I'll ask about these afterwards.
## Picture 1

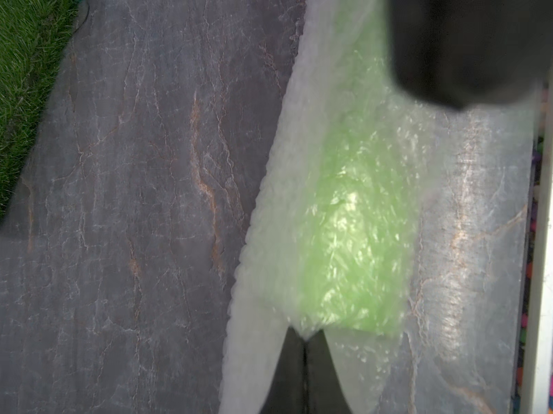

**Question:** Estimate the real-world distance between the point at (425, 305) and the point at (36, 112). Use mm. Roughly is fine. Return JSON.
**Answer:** {"value_mm": 485}

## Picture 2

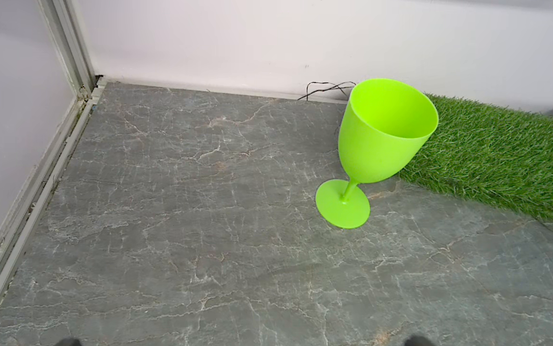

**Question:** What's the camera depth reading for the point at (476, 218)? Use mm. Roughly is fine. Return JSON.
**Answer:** {"value_mm": 483}

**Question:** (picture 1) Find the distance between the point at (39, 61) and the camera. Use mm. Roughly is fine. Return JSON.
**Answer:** {"value_mm": 316}

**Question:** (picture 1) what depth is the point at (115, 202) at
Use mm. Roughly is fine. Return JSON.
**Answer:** {"value_mm": 282}

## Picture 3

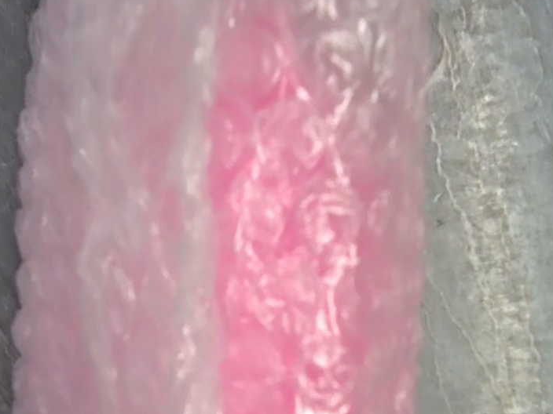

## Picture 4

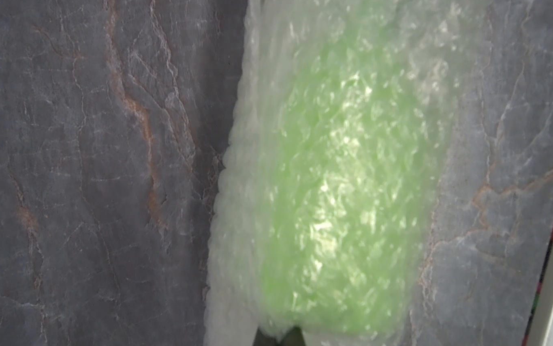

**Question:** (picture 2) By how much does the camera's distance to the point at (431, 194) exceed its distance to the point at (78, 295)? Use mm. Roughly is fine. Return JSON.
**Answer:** {"value_mm": 165}

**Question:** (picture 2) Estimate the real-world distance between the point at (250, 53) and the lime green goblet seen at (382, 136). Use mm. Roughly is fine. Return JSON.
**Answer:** {"value_mm": 322}

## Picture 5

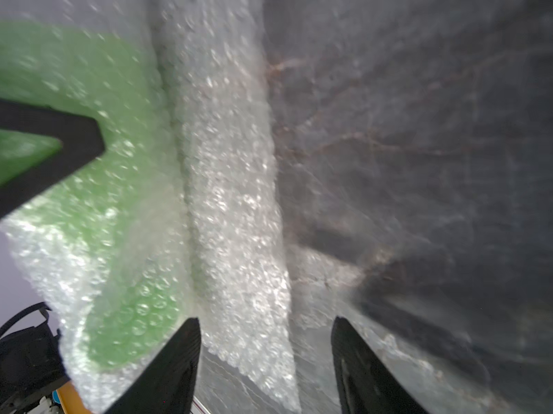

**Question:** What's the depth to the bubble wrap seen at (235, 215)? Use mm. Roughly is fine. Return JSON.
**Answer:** {"value_mm": 137}

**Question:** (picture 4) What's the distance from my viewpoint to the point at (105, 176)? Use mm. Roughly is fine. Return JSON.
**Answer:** {"value_mm": 187}

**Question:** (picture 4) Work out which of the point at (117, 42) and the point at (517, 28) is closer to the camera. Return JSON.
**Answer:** {"value": "point at (517, 28)"}

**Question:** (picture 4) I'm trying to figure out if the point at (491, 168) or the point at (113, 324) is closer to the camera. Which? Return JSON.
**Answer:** {"value": "point at (491, 168)"}

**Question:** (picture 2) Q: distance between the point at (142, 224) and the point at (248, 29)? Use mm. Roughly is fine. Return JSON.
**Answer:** {"value_mm": 333}

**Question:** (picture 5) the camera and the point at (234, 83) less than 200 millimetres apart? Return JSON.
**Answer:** {"value": true}

